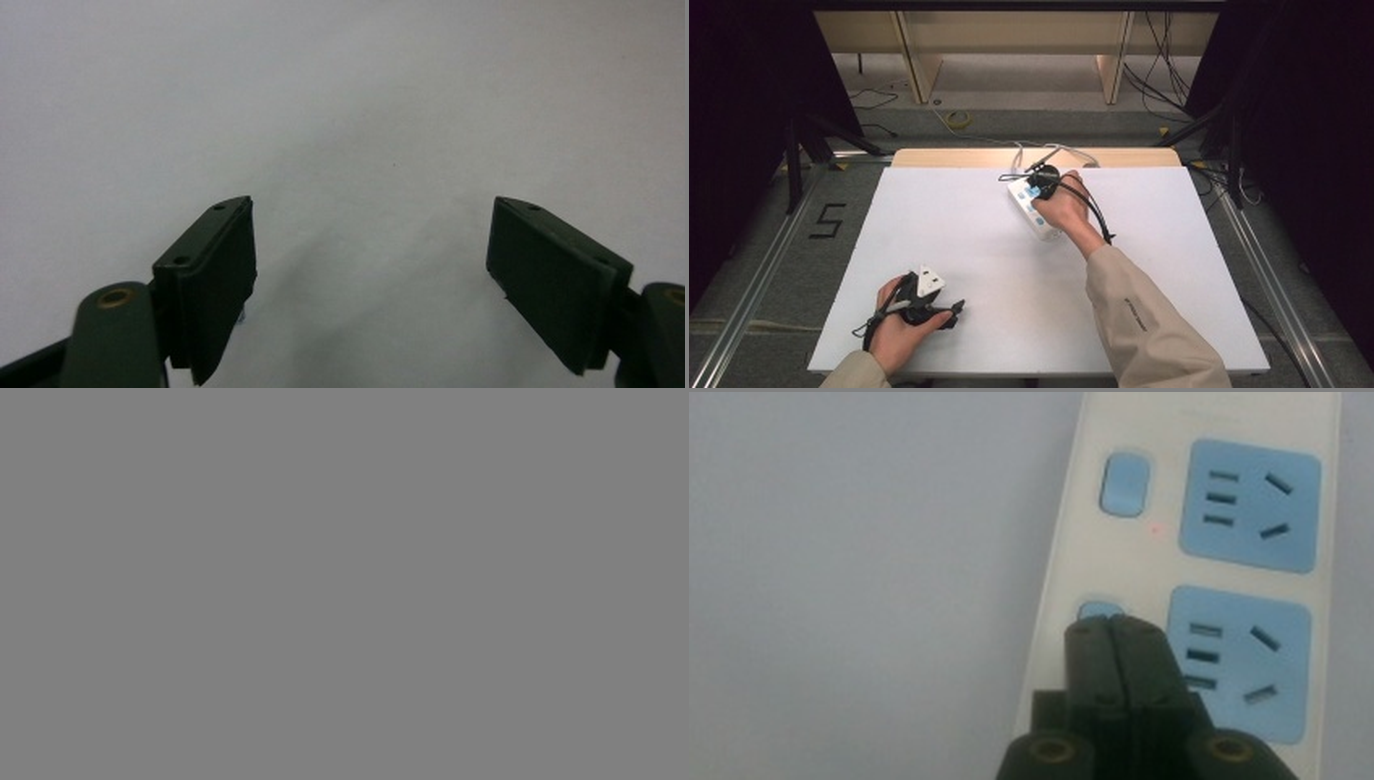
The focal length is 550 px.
1. Which sits closer to the camera, the spot at pixel <863, 536> or the power strip located at <1213, 562>, in this frame?
The power strip located at <1213, 562>.
2. Which sits closer to the camera, the spot at pixel <1327, 493> or the spot at pixel <761, 635>, in this frame?
The spot at pixel <1327, 493>.
3. Which sits closer to the camera, the spot at pixel <1327, 448> or the spot at pixel <1156, 776>, in this frame?
The spot at pixel <1156, 776>.
4. How much distance separates the camera from the spot at pixel <1310, 395> in cm?
15.4 centimetres.
5. Depth of the spot at pixel <1135, 559> from the viewer in cm?
14.0 centimetres.
